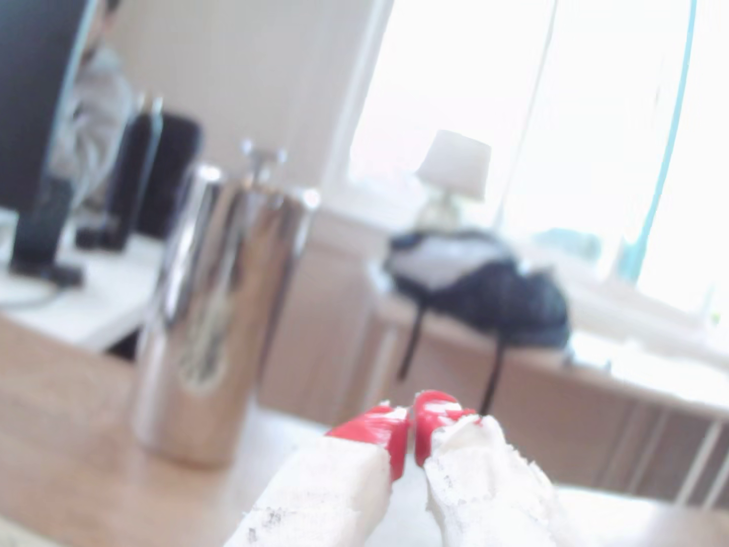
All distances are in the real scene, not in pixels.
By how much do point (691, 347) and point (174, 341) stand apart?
1.915m

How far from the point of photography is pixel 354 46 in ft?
5.301

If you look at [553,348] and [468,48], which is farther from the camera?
[468,48]

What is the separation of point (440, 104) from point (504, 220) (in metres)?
0.378

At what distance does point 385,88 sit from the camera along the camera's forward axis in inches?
65.45

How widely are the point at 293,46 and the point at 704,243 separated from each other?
4.690 ft

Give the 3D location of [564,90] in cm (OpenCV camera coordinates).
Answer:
(58.7, -54.0, 168.3)

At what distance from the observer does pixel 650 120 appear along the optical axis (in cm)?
169.9

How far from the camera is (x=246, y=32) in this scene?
5.269 feet

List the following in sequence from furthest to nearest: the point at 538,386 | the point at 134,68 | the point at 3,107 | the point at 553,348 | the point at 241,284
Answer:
the point at 538,386, the point at 134,68, the point at 553,348, the point at 3,107, the point at 241,284

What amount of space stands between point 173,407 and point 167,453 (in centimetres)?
3.7

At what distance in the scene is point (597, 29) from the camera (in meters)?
1.642

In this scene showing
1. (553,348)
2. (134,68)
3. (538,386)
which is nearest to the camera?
(553,348)

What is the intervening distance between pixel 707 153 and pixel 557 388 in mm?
931

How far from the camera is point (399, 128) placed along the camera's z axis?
168.5 cm

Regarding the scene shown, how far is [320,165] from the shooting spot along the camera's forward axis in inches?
65.95

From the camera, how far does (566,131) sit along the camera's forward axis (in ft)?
5.600

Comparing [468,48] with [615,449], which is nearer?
[468,48]

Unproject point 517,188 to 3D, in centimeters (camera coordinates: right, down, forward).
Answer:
(43.6, -24.4, 173.5)

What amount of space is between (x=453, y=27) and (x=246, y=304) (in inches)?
58.41

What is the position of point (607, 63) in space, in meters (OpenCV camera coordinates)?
(0.737, -0.642, 1.664)

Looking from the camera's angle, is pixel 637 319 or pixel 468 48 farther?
pixel 637 319

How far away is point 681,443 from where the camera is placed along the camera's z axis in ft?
5.933
